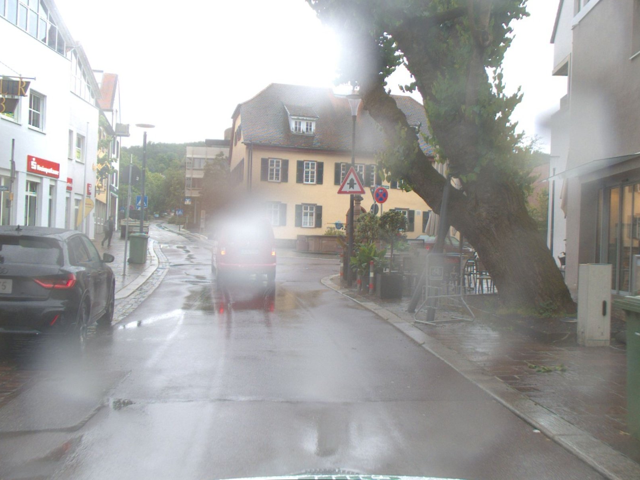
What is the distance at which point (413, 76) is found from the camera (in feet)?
36.3

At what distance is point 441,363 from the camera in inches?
303

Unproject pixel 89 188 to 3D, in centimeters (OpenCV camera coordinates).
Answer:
(-1475, -315, 4122)

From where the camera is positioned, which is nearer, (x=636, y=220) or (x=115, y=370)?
(x=115, y=370)

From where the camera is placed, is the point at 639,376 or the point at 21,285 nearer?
the point at 639,376

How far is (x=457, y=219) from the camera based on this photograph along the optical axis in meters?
11.6

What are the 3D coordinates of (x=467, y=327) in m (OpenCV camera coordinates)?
(2.40, 1.35, 10.50)

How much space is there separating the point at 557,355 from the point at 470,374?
1.69m

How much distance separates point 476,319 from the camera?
11.2 m

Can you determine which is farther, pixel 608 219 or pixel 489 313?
pixel 608 219

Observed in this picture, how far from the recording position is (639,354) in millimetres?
4924

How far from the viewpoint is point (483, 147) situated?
1029cm

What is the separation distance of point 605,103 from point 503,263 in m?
7.19

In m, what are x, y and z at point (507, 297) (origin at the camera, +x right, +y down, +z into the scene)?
(3.31, 0.96, 11.40)

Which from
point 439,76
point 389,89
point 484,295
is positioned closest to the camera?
point 439,76

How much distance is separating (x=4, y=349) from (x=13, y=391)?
0.47 meters

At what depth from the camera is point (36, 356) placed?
7.20 metres

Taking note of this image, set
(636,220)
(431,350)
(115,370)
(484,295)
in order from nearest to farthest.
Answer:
(115,370) < (431,350) < (484,295) < (636,220)

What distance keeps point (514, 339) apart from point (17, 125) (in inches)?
930

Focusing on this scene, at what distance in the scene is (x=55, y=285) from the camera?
24.2ft

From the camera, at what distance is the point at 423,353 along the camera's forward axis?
833 cm

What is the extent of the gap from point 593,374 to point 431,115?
4.64 m

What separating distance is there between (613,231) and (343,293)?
23.8ft
